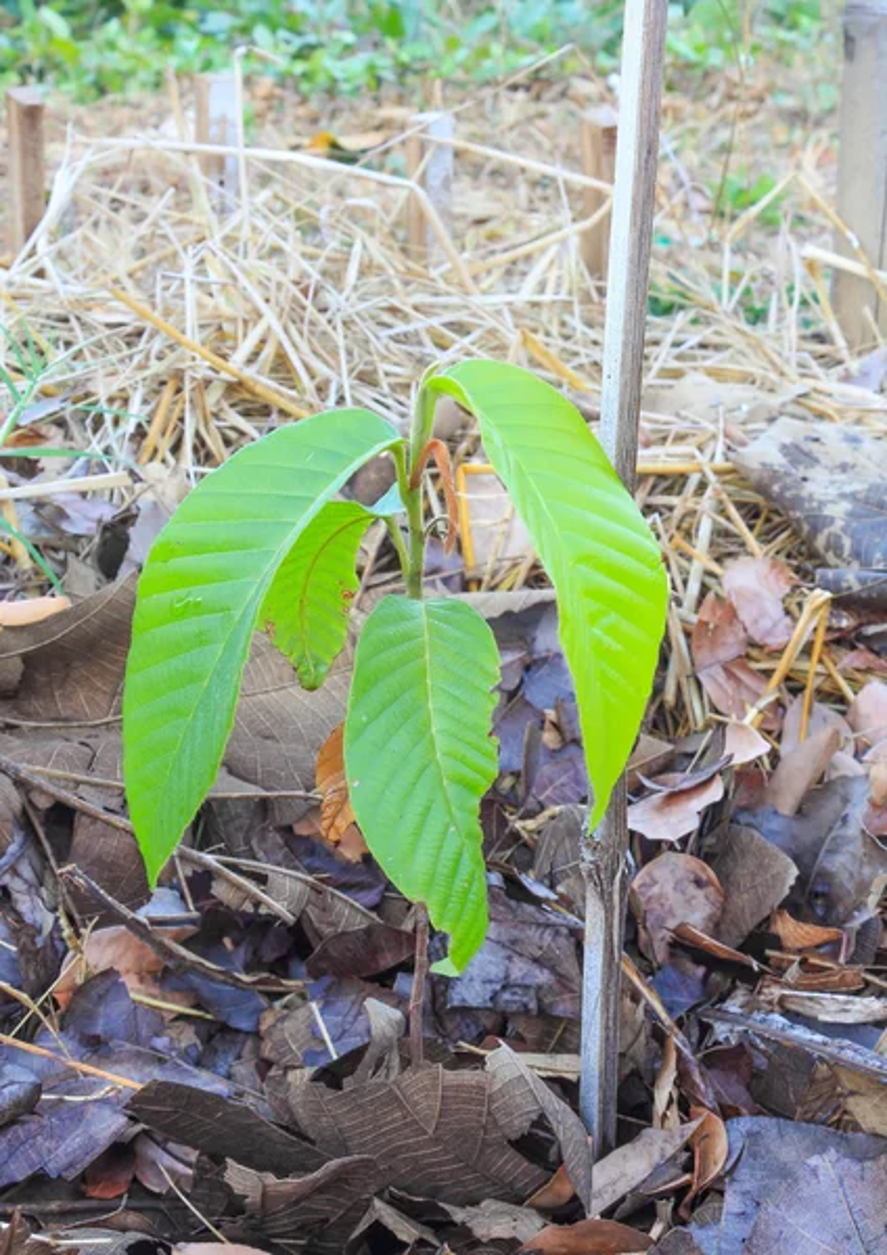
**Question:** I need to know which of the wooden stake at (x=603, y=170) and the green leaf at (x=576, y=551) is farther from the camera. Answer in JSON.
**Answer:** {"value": "wooden stake"}

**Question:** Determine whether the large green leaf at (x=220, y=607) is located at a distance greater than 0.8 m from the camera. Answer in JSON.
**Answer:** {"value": true}

